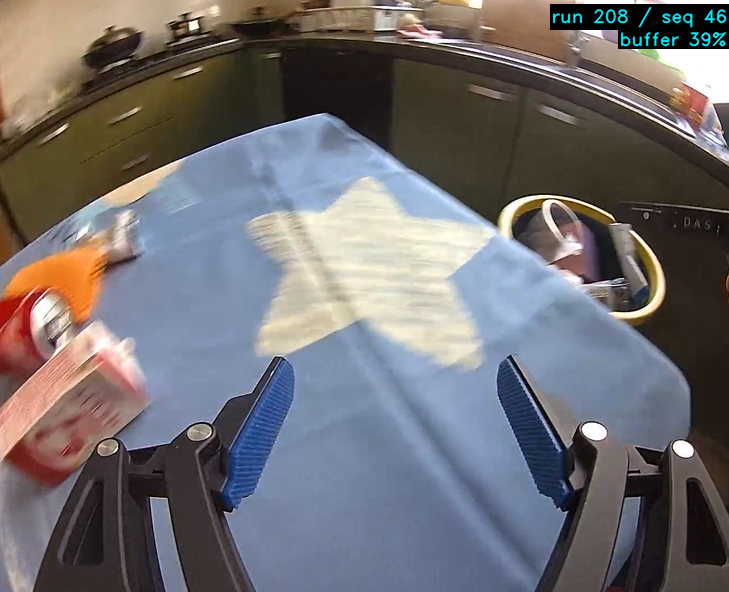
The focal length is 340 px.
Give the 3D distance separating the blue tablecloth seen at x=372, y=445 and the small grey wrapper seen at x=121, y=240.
28.5cm

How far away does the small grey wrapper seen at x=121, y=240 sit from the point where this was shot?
26.4cm

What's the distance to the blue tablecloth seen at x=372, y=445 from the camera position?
17.0cm

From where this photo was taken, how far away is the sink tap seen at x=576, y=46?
67.9cm

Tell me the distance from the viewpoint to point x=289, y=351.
21.0cm

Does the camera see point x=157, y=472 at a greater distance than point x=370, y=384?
no

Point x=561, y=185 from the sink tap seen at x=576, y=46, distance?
53.3cm

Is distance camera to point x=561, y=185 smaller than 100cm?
yes

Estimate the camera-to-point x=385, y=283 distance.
24.8cm

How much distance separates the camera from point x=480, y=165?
80.7cm

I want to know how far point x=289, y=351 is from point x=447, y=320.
10.5cm

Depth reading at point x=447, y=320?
22.5cm

